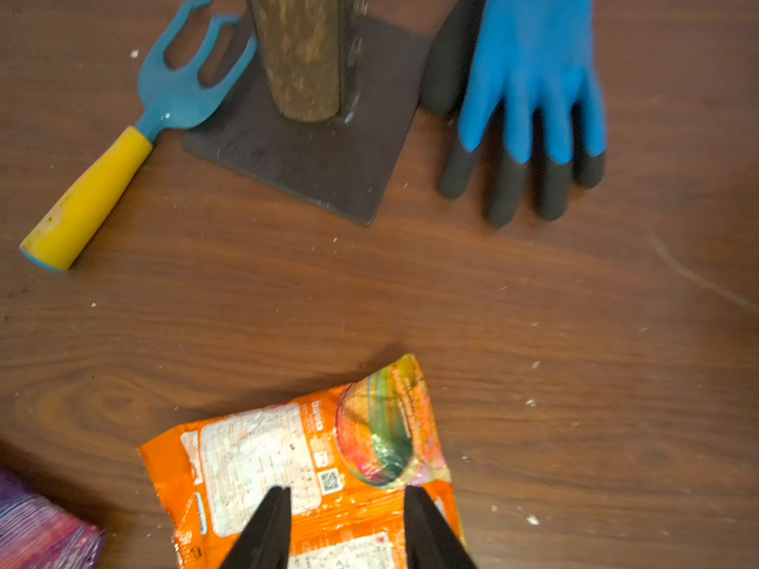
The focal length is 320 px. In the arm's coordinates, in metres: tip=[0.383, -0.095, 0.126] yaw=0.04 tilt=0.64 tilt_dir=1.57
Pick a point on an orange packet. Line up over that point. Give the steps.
Orange packet: at (349, 443)
Spot straight below the gripper: (338, 433)
Error right in the picture ≈ 0.006 m
Error up in the picture ≈ -0.005 m
Picture right, in the arm's axes = (cos(yaw), sin(yaw)) = (cos(0.04), sin(0.04)) = (0.999, 0.040)
Picture up, in the arm's axes = (-sin(yaw), cos(yaw)) = (-0.040, 0.999)
Move = error right · picture right + error up · picture up = 0.006 · (0.999, 0.040) + (-0.005) · (-0.040, 0.999) = (0.006, -0.005) m
Goal = tip + move = (0.383, -0.095) + (0.006, -0.005) = (0.389, -0.100) m
Length of the move = √(0.006² + (-0.005)²) = 0.008 m
Already lined up (within 0.02 m)? 0.008 < 0.02, so yes
